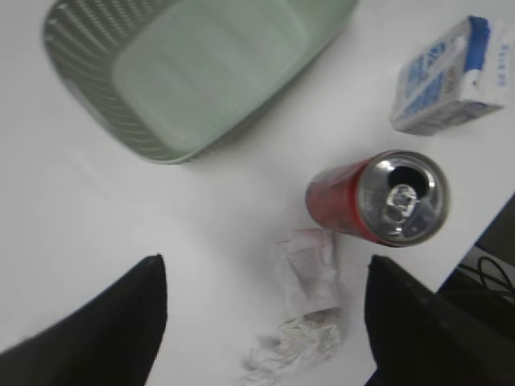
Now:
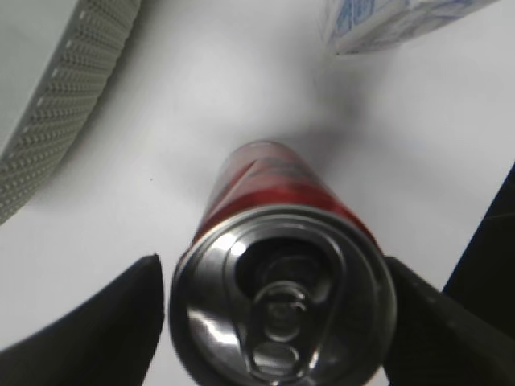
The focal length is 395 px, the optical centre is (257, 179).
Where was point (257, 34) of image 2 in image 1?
[354, 106]
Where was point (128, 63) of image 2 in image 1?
[276, 100]
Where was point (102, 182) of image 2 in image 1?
[235, 163]
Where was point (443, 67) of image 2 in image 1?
[456, 156]
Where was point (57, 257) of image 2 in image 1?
[189, 203]
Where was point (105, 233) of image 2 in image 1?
[225, 196]
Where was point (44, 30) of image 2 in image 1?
[237, 69]
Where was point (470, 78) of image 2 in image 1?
[470, 167]
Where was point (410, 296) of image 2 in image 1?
on the gripper
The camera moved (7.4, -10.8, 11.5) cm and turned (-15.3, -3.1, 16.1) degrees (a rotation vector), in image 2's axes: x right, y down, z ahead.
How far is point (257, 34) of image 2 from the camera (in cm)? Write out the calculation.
Same point in image 1: (354, 106)
Lens distortion: small
With the camera's turn undone = (354, 106) rotated by (15.3, 3.1, -16.1) degrees = (345, -44)
Disparity in x = 345 - 257 = 88 px
Pixels from centre = 345 - 257 = 88 px
Depth = (focal length * move right - pixels from centre * move ahead) / disparity = (395 * 7.4 - 88 * 11.5) / 88 = (2923 - 1012) / 88 = 1911 / 88 = 21.7 cm
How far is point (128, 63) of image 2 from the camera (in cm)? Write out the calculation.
Same point in image 1: (276, 100)
Lens distortion: small
With the camera's turn undone = (276, 100) rotated by (15.3, 3.1, -16.1) degrees = (259, -24)
Disparity in x = 259 - 128 = 131 px
Pixels from centre = 259 - 257 = 2 px
Depth = (focal length * move right - pixels from centre * move ahead) / disparity = (395 * 7.4 - 2 * 11.5) / 131 = (2923 - 23) / 131 = 2900 / 131 = 22.1 cm
